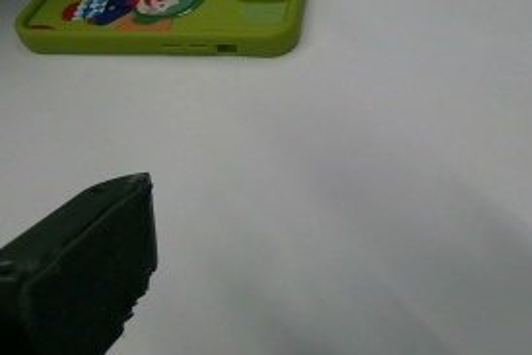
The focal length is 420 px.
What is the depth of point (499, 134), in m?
0.179
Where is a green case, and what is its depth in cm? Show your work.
Pixel: (113, 6)
Edges: (26, 7), (301, 7)
Span in pixels = 301 − 26 = 275 px
True span ≈ 15.3 cm
Depth = focal length × true span ÷ span in pixels = 420 × 15.3 ÷ 275 = 23.4 cm
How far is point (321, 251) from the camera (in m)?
0.150
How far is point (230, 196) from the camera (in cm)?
16.7
